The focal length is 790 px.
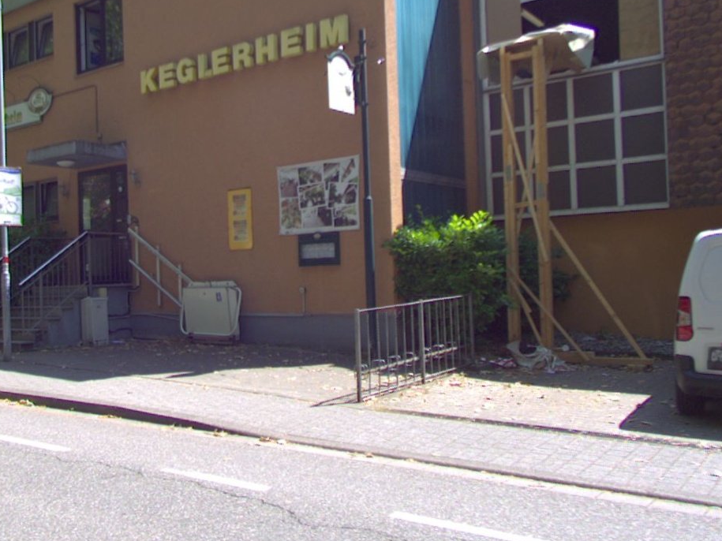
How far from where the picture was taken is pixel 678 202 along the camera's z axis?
492 inches

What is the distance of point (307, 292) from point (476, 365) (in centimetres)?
278

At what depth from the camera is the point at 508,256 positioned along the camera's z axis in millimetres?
12363

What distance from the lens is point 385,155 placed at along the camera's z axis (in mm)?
11757

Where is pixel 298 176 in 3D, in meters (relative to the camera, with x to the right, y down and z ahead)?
(-1.00, -1.45, 12.51)

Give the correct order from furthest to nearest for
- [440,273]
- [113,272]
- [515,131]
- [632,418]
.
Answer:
[113,272]
[515,131]
[440,273]
[632,418]

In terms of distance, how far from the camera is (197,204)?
13538 millimetres

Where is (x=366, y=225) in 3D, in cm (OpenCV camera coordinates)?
(5, -66, 1189)

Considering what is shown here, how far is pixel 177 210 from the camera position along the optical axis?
13.8 m

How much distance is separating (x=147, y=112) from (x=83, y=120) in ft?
5.84

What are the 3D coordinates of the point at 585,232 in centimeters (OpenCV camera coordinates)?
(360, -63, 1402)

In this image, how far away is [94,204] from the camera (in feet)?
51.1

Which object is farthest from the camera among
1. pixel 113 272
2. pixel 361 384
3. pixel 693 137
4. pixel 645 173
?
pixel 113 272

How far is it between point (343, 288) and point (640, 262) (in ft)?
15.9

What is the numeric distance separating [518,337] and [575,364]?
1.93 meters

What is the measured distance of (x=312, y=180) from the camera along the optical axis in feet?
40.5

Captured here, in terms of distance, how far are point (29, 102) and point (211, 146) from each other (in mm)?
5251

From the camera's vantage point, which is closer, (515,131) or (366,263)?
(366,263)

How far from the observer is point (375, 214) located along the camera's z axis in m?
11.7

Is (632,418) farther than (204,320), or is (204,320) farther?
(204,320)

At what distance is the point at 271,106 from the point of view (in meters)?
12.7

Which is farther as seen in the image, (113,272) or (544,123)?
(113,272)

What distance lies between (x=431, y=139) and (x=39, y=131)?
8.11 metres
